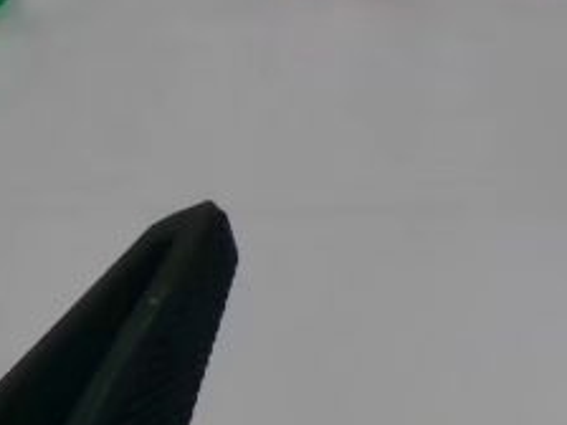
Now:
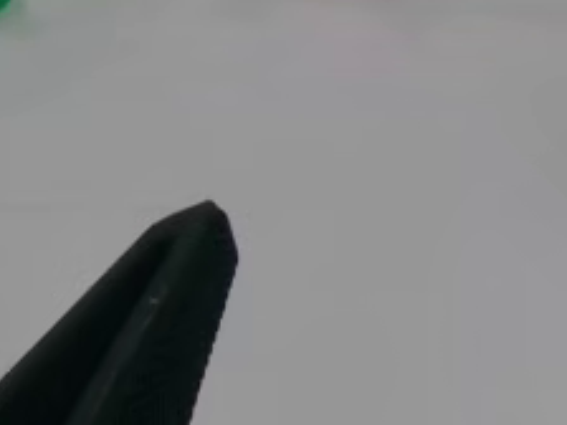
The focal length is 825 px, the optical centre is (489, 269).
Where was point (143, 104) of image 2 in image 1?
[141, 104]
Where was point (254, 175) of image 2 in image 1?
[253, 176]
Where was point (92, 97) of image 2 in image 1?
[90, 96]
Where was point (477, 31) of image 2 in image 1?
[477, 30]
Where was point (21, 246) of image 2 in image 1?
[18, 247]
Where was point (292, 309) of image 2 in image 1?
[291, 311]
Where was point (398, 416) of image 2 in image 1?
[398, 419]
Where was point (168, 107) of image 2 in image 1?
[166, 106]
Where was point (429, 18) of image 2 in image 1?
[429, 17]
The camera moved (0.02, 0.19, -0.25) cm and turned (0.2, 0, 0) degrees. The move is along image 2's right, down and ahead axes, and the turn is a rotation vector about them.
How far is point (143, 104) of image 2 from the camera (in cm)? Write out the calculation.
Same point in image 1: (141, 104)
Lens distortion: small
Corrected for the turn = (141, 104) rotated by (-0.2, 0, 0) degrees = (141, 107)
Disparity in y = 107 − 104 = 3 px, too small to triangulate
Estimated depth ≈ 39.0 cm
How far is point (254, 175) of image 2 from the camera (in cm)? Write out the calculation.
Same point in image 1: (253, 176)
Lens distortion: small
Corrected for the turn = (253, 176) rotated by (-0.2, 0, 0) degrees = (253, 179)
Disparity in y = 179 − 175 = 4 px, too small to triangulate
Estimated depth ≈ 35.4 cm
